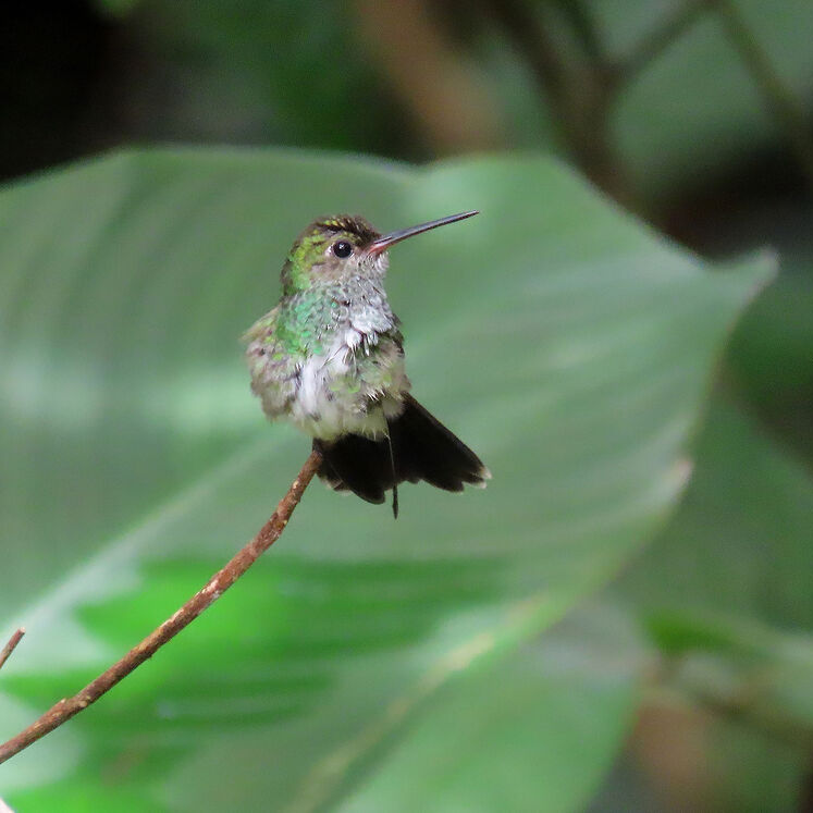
1. Next, the distance between the spot at <310, 307> and the spot at <390, 358>. I need it in centimeters. A rough figure will do.
2 cm.
2. Estimate the camera's range to the hummingbird near <352, 367>.
a. 18 cm
b. 31 cm
b. 31 cm
3. depth of the spot at <390, 358>
a. 17 cm
b. 55 cm
c. 31 cm
d. 10 cm
c. 31 cm
4. Guess how far the spot at <310, 307> is from the lens.
a. 32 cm
b. 15 cm
a. 32 cm
5. How far are the spot at <369, 415> and the hummingbird near <352, 367> from each other in centimeters? A rough figure will do.
1 cm.
